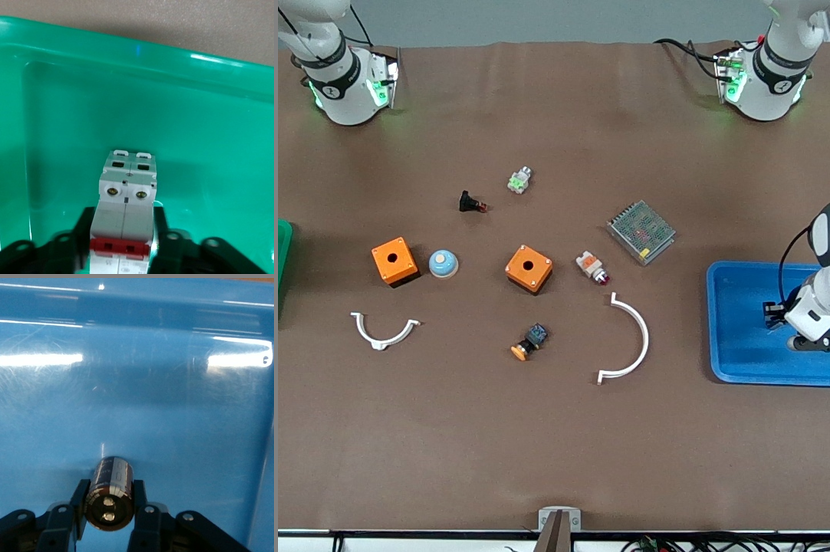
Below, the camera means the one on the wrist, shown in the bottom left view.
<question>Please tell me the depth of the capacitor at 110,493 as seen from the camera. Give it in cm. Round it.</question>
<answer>13</answer>
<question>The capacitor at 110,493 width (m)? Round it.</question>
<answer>0.03</answer>
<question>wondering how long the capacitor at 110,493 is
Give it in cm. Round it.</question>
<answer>5</answer>
